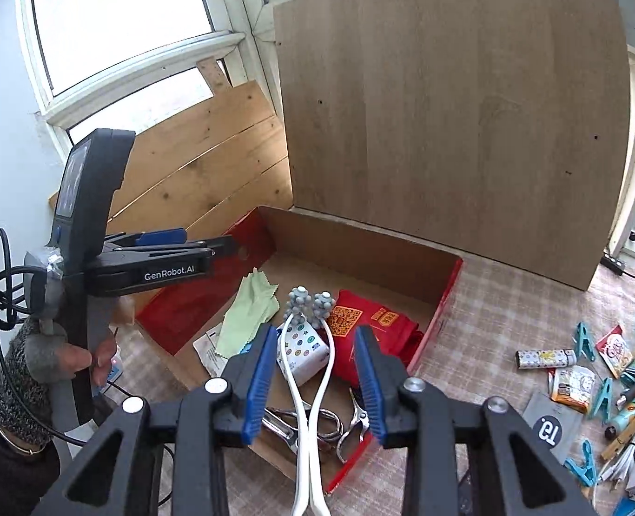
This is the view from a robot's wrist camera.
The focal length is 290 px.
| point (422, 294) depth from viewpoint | 13.0 in |
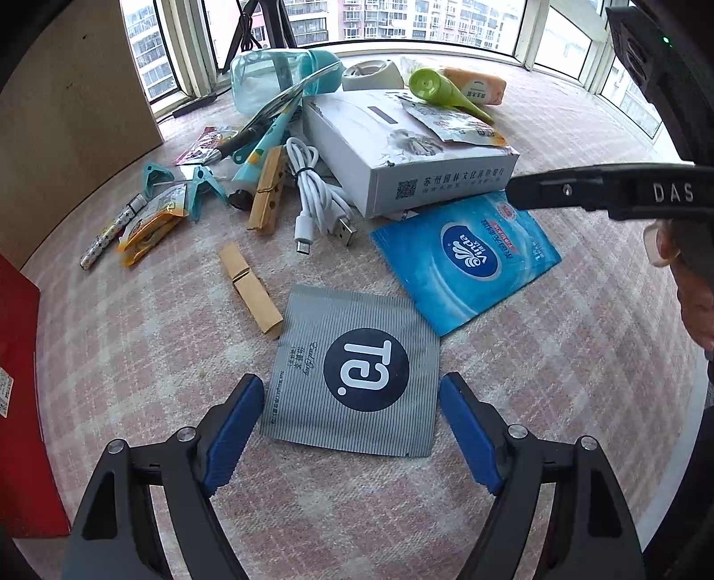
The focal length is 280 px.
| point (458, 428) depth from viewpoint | 3.5 in |
